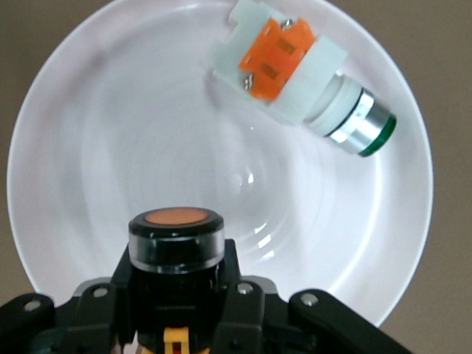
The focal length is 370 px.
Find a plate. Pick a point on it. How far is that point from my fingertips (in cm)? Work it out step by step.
Where the fingertips would meet: at (181, 259), depth ≈ 16.4 cm
Plate: at (129, 129), depth ≈ 17.6 cm
Ahead = object depth - fingertip depth = 17.6 - 16.4 = 1.2 cm
Right of the fingertips ≈ -2.5 cm
Down from the fingertips ≈ -5.7 cm
Distance = √(ahead² + right² + down²) = √(1.2² + (-2.5)² + (-5.7)²) = 6.3 cm
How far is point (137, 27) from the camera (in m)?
0.17
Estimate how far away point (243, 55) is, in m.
0.15
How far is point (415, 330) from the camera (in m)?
0.18
